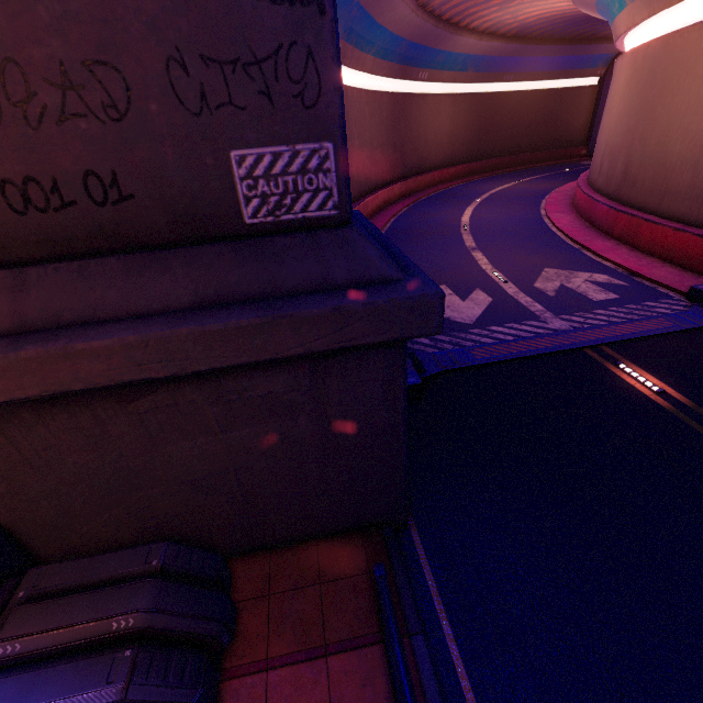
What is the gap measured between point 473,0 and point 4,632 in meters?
34.2

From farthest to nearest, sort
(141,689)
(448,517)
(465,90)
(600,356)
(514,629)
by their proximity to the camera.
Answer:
(465,90) → (600,356) → (448,517) → (514,629) → (141,689)

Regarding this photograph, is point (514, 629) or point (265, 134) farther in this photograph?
point (514, 629)

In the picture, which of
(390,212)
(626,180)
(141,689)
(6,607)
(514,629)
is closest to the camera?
(141,689)

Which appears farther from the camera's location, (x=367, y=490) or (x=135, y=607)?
(x=367, y=490)

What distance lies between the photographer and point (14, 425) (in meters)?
3.55

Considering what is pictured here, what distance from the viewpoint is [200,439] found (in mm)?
4035

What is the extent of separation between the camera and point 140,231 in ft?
10.6

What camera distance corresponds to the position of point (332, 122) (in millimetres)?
3043

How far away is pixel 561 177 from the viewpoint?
112ft

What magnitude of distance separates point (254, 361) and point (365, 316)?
44.3 inches

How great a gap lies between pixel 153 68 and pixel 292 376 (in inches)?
111

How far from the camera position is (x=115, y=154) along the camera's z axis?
2.91 meters

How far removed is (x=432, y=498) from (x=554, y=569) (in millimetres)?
1914

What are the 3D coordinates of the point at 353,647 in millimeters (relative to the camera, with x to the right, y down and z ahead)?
(20, 3573, 4242)

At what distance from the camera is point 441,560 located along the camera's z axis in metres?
5.18

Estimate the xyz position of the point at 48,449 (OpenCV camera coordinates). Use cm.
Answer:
(-324, 105, 376)

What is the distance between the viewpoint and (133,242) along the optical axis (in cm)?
326

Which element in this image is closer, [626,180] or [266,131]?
[266,131]

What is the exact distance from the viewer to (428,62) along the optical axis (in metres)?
28.8

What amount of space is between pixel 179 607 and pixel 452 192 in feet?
114

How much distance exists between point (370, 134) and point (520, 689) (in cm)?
2864

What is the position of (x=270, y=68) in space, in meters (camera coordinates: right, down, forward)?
(-0.64, -2.25, 2.79)
